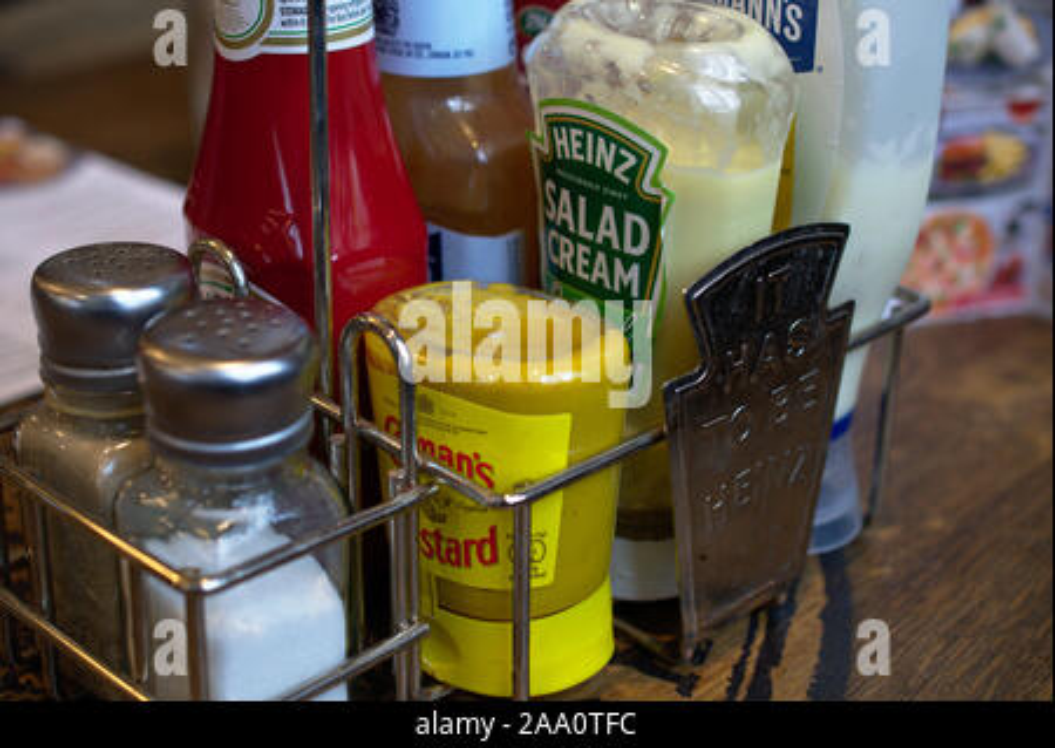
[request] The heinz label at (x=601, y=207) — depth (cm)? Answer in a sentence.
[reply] From the lens, the heinz label at (x=601, y=207) is about 49.2 centimetres away.
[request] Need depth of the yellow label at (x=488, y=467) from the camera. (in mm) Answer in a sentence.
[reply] The depth of the yellow label at (x=488, y=467) is 461 millimetres.
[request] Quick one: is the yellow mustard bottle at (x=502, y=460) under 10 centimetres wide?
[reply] Yes
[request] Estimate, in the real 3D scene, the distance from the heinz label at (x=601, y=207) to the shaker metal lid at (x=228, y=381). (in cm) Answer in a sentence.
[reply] The straight-line distance between the heinz label at (x=601, y=207) and the shaker metal lid at (x=228, y=381) is 12.8 centimetres.
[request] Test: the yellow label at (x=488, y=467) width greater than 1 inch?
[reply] Yes
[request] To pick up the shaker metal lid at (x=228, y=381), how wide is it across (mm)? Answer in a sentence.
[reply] The width of the shaker metal lid at (x=228, y=381) is 37 millimetres.
